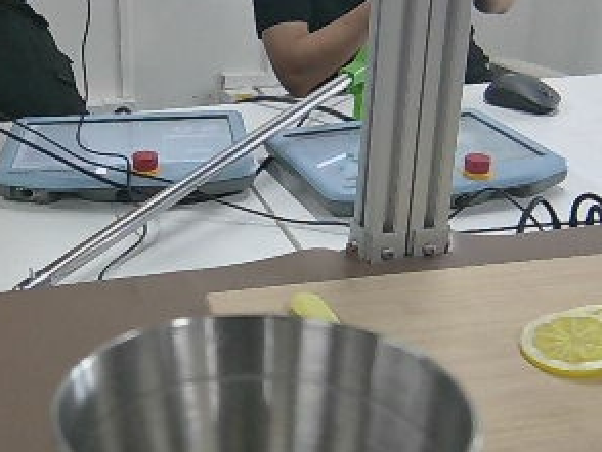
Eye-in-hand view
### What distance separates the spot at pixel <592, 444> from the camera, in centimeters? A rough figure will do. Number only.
50

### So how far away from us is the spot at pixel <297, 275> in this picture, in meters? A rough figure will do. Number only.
0.67

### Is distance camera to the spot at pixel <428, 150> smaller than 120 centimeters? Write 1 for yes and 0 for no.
1

